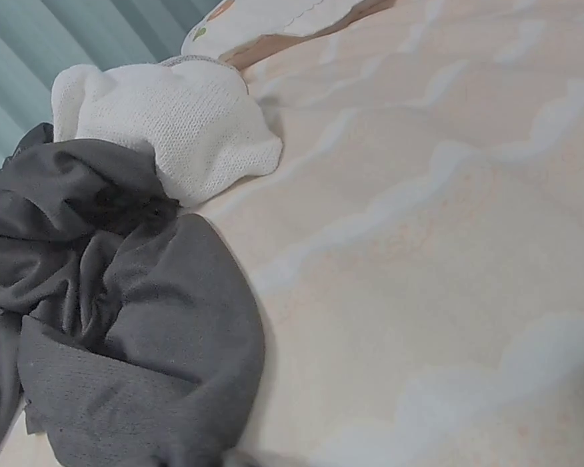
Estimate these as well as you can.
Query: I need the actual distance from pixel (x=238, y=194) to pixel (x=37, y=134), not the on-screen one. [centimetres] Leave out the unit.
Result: 19.2
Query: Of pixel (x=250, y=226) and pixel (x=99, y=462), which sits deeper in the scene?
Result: pixel (x=250, y=226)
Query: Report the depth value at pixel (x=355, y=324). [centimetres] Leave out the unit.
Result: 10.8
